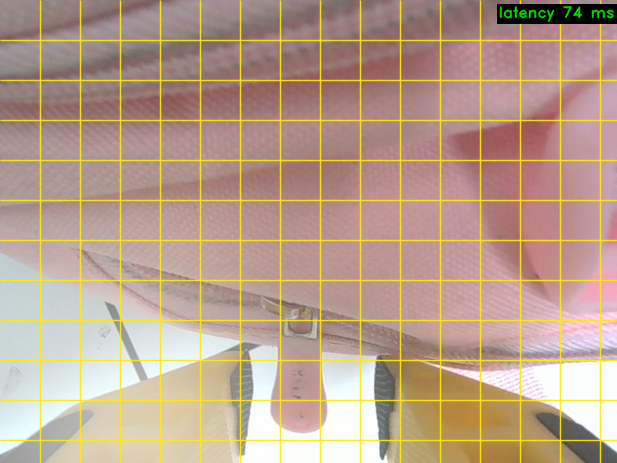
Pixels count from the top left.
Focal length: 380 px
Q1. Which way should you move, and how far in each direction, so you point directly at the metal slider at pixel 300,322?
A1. Left by 0.1 inches, up by 0.7 inches.

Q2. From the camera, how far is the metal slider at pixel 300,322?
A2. 3.4 inches.

